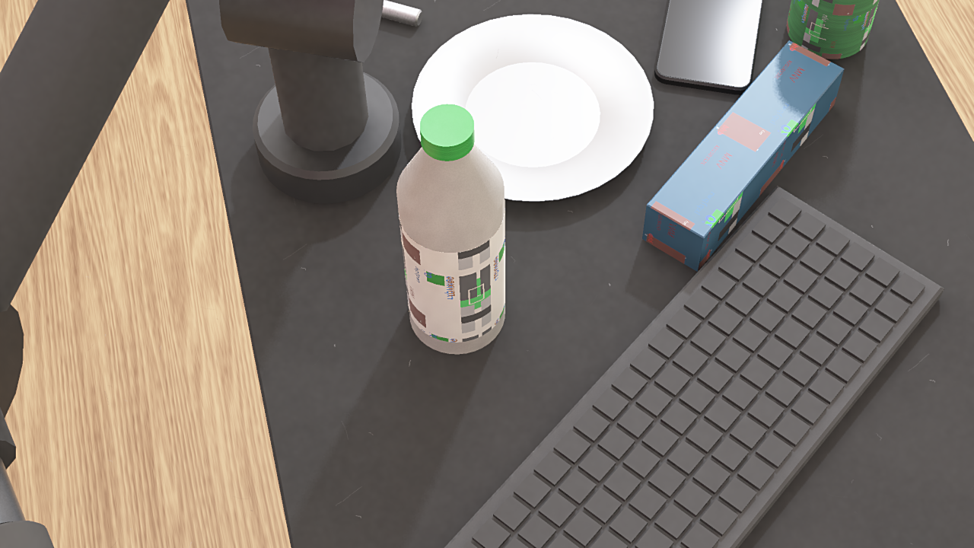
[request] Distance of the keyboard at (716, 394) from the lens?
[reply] 92.7 cm.
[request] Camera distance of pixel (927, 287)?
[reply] 96.8 cm.
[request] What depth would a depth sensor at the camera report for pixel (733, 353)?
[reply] 93.9 cm.
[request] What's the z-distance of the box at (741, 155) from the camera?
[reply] 99.6 cm.
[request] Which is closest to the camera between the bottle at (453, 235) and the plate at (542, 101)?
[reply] The bottle.
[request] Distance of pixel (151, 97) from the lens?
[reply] 202.6 cm.
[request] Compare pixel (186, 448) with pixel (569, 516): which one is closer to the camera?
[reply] Pixel (569, 516).
